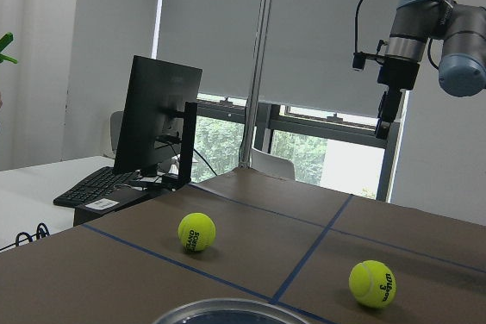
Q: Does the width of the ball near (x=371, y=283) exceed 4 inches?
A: Nope.
